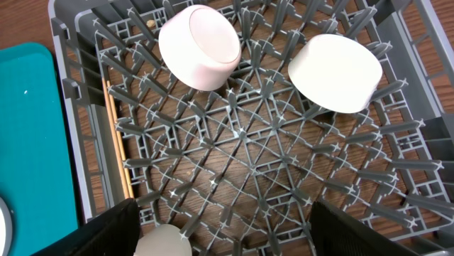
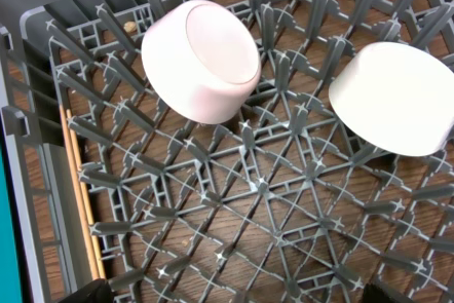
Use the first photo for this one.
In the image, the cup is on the right.
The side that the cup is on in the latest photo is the right.
